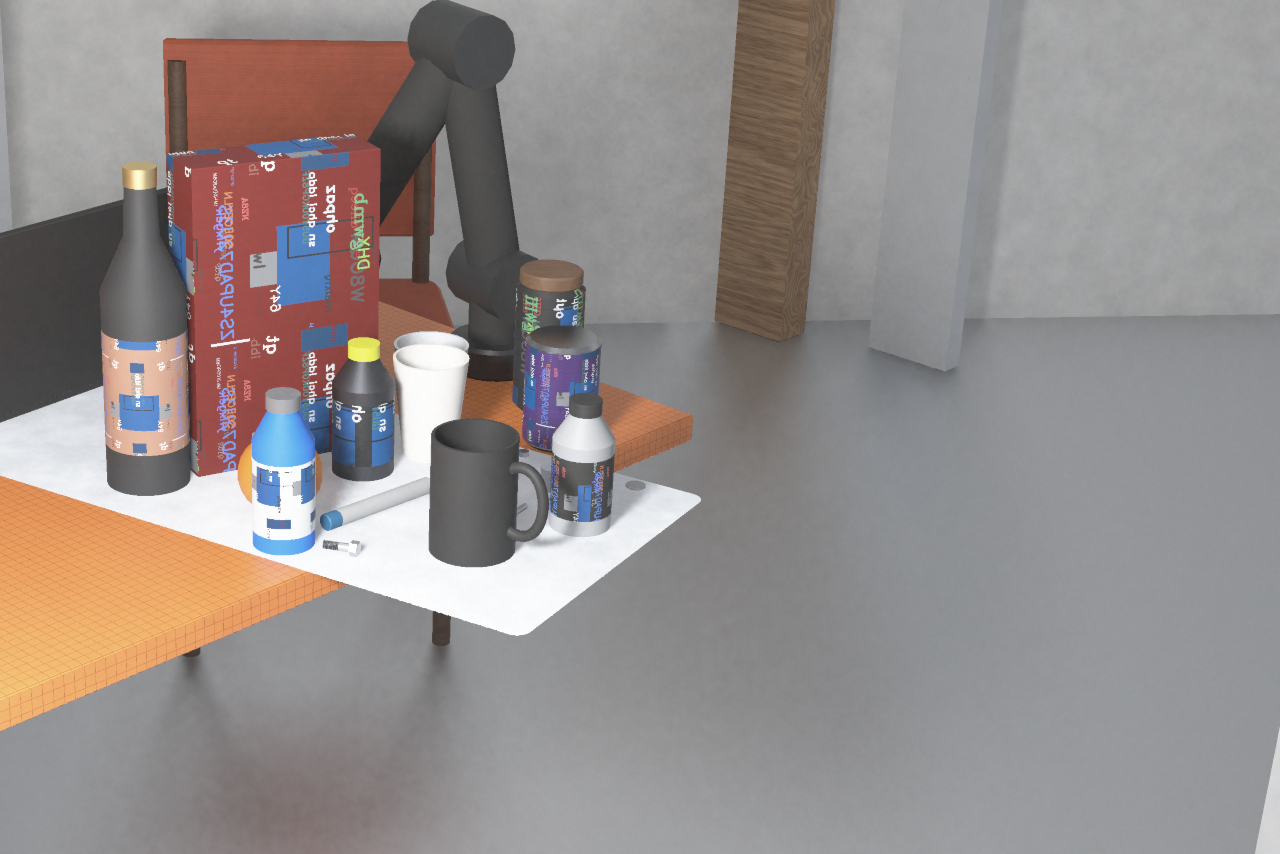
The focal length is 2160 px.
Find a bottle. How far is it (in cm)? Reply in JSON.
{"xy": [144, 351], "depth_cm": 192.3}
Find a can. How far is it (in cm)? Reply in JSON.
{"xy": [556, 378], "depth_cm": 208.9}
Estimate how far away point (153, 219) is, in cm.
190.6
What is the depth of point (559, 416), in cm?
210.4
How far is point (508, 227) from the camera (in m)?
2.246
